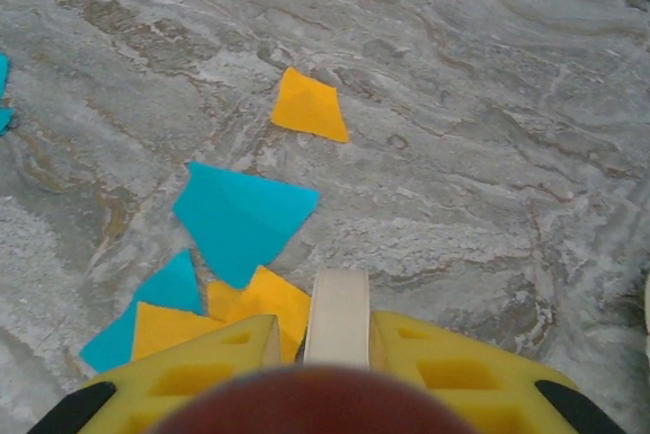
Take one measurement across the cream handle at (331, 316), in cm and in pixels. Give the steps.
Physical span ≈ 1.2 cm
Endpoints: (309, 315), (369, 319)
Span in the image = √((369 - 309)² + (319 - 315)²) = 60 px
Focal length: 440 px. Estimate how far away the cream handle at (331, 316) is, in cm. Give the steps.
Distance from the camera = focal length × physical span / span in the image = 440 × 1.2 / 60 = 8.8 cm
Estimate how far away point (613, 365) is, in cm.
25.0
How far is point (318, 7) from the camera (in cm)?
33.8
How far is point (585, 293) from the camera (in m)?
0.268
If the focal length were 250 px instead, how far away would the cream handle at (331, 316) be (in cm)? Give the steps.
Distance from the camera = focal length × physical span / span in the image = 250 × 1.2 / 60 = 5.0 cm
